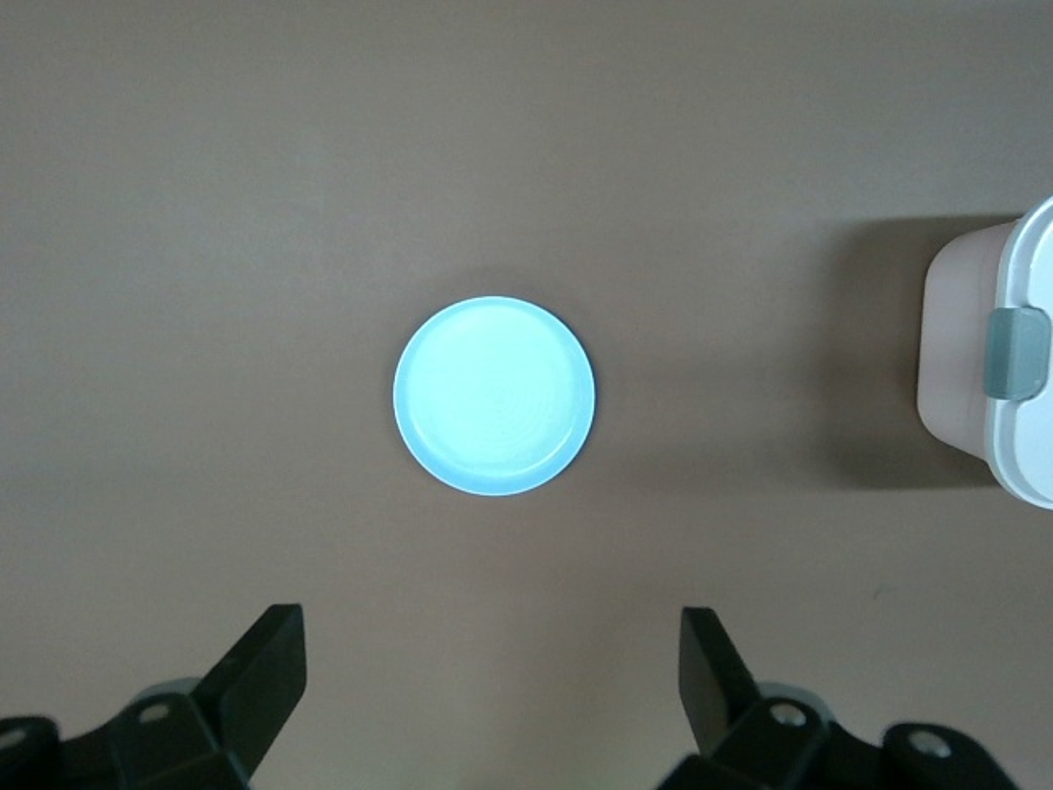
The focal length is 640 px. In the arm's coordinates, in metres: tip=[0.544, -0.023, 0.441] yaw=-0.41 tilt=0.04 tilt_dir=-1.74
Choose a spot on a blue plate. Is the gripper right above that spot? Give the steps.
Blue plate: at (494, 395)
Spot straight below the gripper: (517, 410)
Error right in the picture ≈ -0.022 m
Error up in the picture ≈ 0.015 m
Picture right, in the arm's axes = (cos(yaw), sin(yaw)) = (cos(-0.41), sin(-0.41)) = (0.917, -0.399)
Picture up, in the arm's axes = (-sin(yaw), cos(yaw)) = (0.399, 0.917)
Move = error right × picture right + error up × picture up = -0.022 × (0.917, -0.399) + 0.015 × (0.399, 0.917) = (-0.014, 0.023) m
New position = tip + move = (0.544, -0.023) + (-0.014, 0.023) = (0.530, 0.000) m
Distance to move = √((-0.014)² + 0.023²) = 0.027 m
Lined up (within 0.02 m)? 0.027 ≥ 0.02, so no
